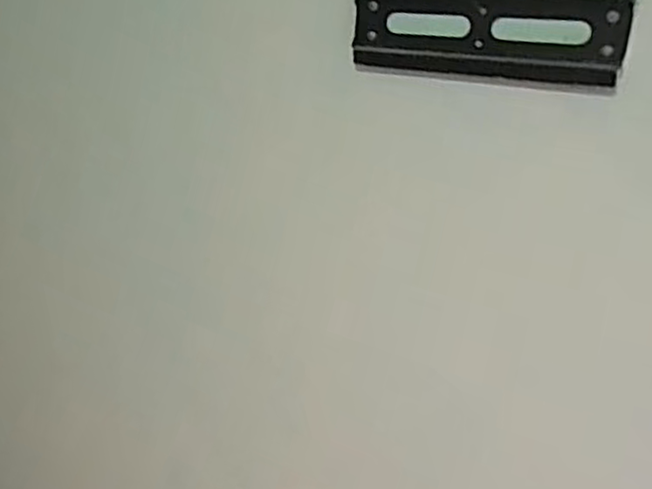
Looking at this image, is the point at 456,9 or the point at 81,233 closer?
the point at 456,9

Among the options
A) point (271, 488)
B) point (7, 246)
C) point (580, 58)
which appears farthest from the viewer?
point (7, 246)

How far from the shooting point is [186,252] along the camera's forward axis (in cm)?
210.2

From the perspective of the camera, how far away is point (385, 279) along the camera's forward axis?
4.330 ft

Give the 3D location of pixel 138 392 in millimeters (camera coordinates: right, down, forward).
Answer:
(-598, 470, 2031)

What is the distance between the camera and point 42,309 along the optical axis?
2012 mm

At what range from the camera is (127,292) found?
6.764 feet

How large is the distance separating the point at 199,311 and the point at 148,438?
1.536 feet

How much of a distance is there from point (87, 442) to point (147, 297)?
488mm

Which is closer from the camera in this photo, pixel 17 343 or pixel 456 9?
pixel 456 9

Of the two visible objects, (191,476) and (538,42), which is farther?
(191,476)

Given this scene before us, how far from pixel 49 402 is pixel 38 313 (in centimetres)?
28.7

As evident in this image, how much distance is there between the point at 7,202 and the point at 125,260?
0.45 meters

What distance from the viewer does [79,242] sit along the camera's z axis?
199.7 centimetres

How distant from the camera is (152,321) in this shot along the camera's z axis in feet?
6.67

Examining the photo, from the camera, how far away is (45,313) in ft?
6.63

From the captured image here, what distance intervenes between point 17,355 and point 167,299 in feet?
1.64

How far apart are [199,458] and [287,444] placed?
0.31 metres

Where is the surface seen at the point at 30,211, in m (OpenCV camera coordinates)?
(-0.836, -0.091, 1.764)

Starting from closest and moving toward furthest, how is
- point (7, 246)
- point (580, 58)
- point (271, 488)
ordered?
point (580, 58)
point (271, 488)
point (7, 246)

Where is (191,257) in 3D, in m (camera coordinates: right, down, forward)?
(-0.437, 0.042, 2.073)

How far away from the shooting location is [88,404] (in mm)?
2030

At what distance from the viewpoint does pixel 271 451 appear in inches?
64.74
